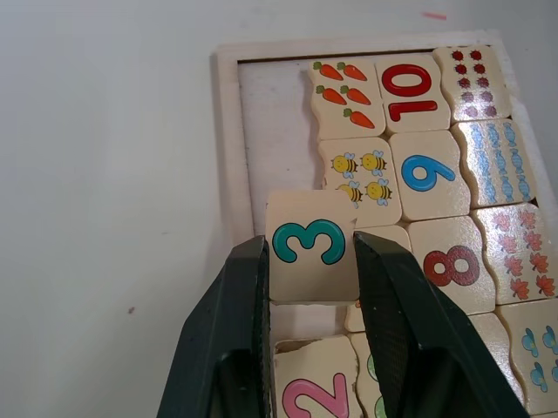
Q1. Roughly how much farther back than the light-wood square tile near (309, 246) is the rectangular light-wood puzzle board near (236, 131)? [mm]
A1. 38 mm.

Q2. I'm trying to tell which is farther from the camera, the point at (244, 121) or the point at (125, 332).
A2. The point at (244, 121).

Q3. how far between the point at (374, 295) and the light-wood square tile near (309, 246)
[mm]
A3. 23 mm.

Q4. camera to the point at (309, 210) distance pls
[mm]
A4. 102 mm.

